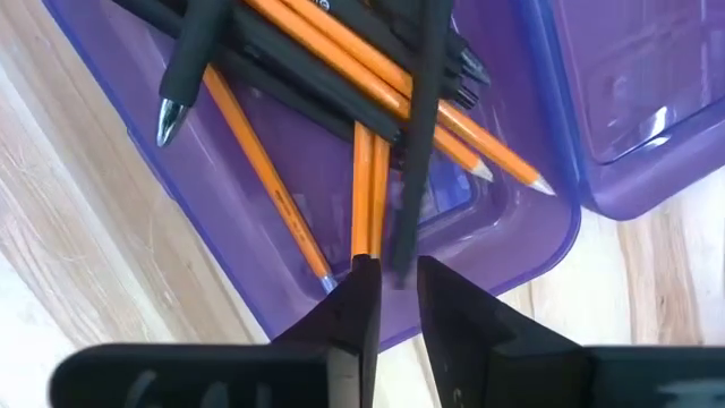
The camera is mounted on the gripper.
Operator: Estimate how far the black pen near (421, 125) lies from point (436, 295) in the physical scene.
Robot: 6.8 cm.
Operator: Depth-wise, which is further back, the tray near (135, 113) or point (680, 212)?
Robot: Point (680, 212).
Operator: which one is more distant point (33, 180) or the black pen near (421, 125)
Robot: Point (33, 180).
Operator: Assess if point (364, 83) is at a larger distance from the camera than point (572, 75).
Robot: No.
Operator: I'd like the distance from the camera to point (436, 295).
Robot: 8.3 cm.
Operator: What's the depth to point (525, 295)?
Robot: 20.6 cm.
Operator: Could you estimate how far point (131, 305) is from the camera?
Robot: 17.4 cm.
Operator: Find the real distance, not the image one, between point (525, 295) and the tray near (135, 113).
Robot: 21.2 cm.
